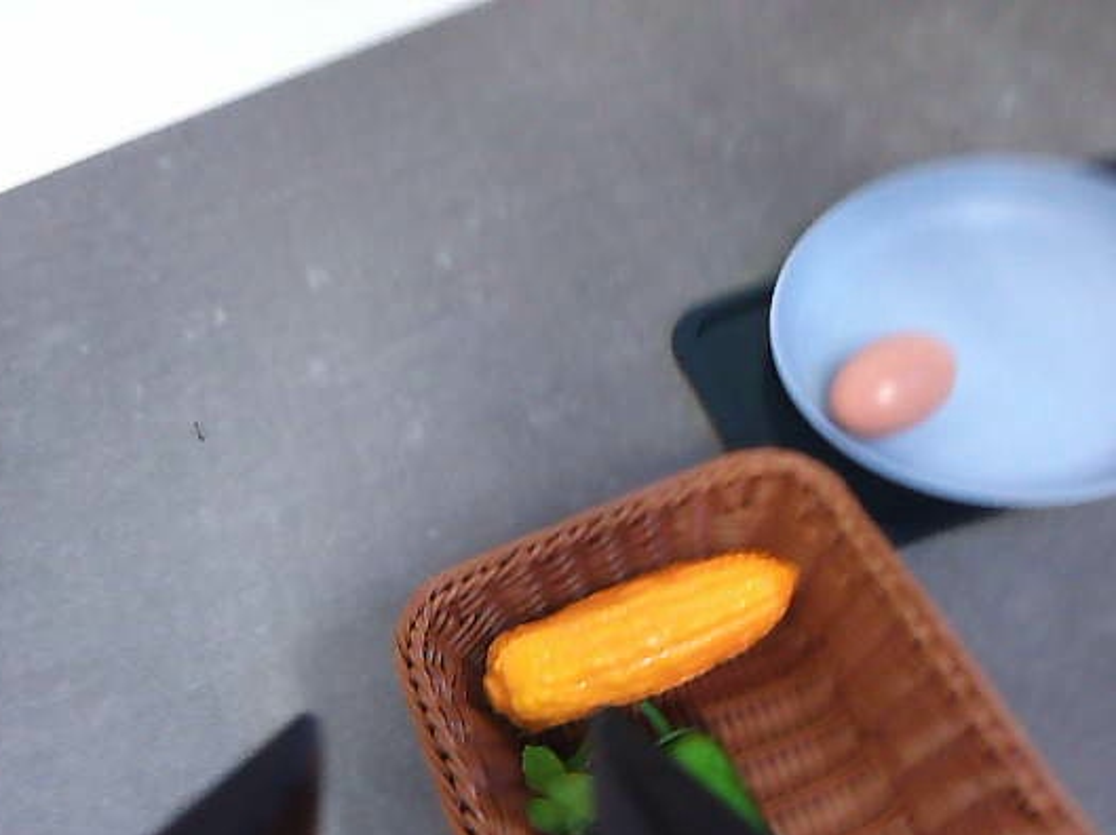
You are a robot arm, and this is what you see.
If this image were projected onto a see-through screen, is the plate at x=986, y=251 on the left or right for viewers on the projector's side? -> Right
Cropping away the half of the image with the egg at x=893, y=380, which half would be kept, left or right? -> Left
